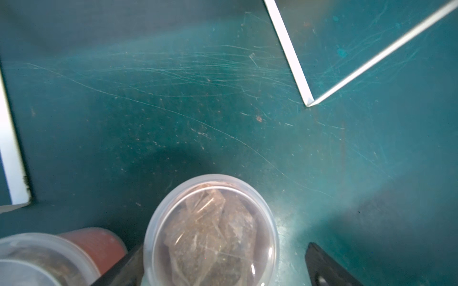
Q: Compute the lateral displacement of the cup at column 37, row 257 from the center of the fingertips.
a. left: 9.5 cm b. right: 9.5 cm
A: a
